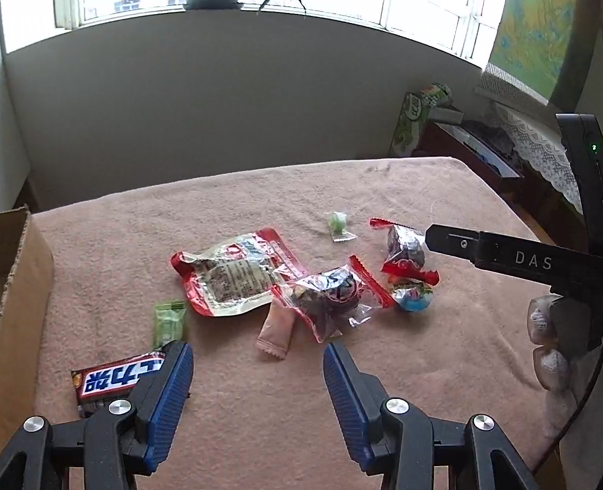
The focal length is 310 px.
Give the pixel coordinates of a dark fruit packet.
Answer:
(328, 298)

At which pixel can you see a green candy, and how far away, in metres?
(168, 323), 0.193 metres

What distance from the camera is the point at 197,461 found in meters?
0.14

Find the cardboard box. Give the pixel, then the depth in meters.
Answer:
(15, 286), 0.129 meters

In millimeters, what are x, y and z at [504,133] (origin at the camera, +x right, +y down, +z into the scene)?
(853, -469, 1005)

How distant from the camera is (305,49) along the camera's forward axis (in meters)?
0.68

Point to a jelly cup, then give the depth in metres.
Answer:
(413, 296), 0.235 metres

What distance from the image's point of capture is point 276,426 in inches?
6.35

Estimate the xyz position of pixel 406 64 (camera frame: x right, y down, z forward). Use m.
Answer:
(0.352, -0.576, 0.817)

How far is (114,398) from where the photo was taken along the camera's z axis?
0.447 ft

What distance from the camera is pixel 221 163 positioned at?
810 millimetres

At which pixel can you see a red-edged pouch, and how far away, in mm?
(237, 276), 227 mm

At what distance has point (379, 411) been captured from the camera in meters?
0.07

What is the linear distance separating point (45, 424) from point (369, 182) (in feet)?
1.27

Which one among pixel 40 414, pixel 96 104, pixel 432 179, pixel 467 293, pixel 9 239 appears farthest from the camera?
pixel 96 104

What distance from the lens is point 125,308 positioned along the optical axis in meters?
0.20

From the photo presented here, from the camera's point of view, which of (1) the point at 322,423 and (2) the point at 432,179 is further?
(2) the point at 432,179

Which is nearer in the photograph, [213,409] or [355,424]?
[355,424]

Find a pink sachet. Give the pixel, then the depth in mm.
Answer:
(276, 330), 205 mm

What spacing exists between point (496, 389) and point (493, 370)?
0.060 ft

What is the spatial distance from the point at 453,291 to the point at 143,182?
76.4cm

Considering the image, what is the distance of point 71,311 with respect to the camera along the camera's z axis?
18.5 centimetres

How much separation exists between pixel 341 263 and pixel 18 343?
0.860 ft
